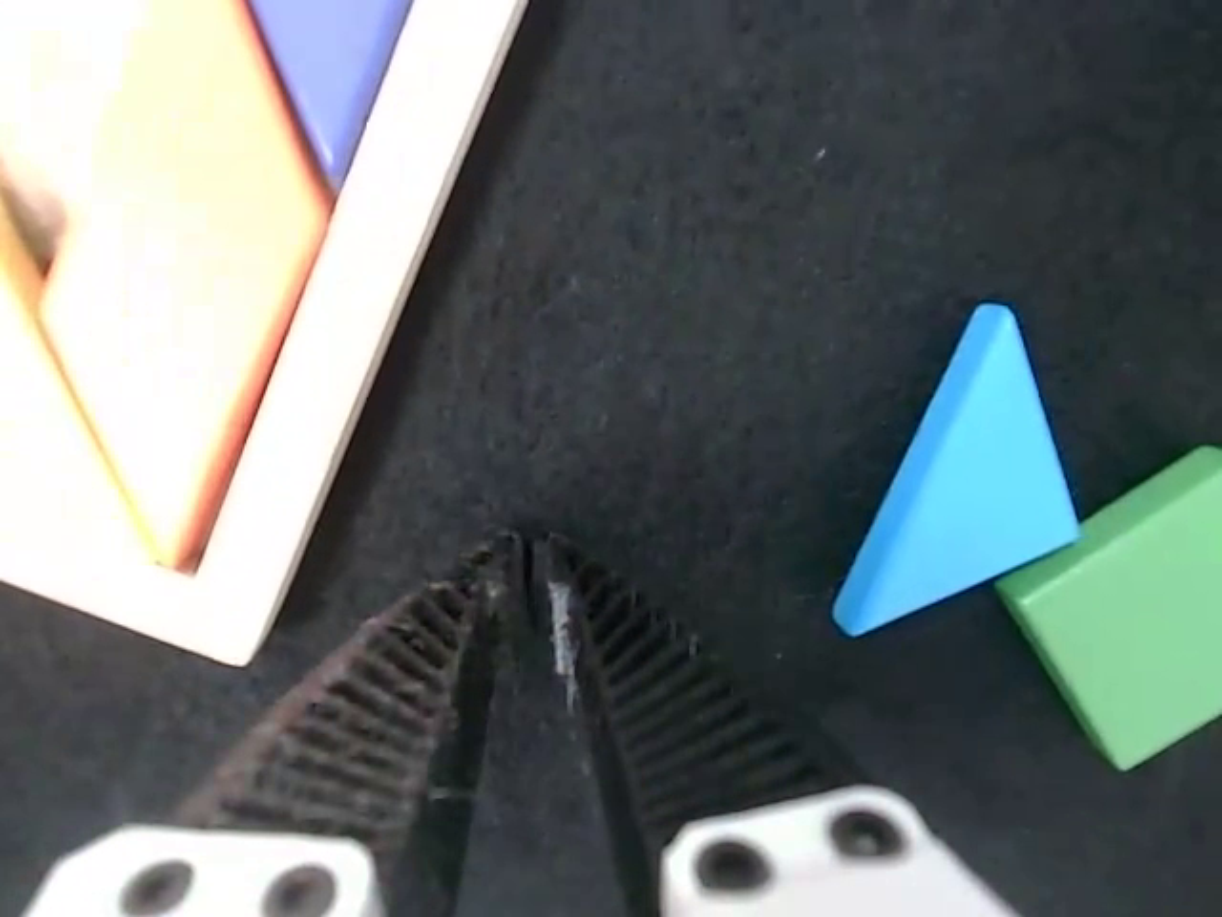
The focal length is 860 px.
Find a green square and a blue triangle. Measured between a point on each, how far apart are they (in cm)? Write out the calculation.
Green square: pixel (1117, 612), depth ≈ 12.3 cm
Blue triangle: pixel (978, 505), depth ≈ 11.8 cm
Offset in the image plane ≈ 2.7 cm
Depth offset = 12.3 - 11.8 = 0.5 cm
Total distance = sqrt(offset in the image plane^2 + depth offset^2) = sqrt(2.7^2 + 0.5^2) = 2.7 cm
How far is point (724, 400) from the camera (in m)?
0.120
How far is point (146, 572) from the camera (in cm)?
11.4
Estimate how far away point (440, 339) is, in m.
0.116
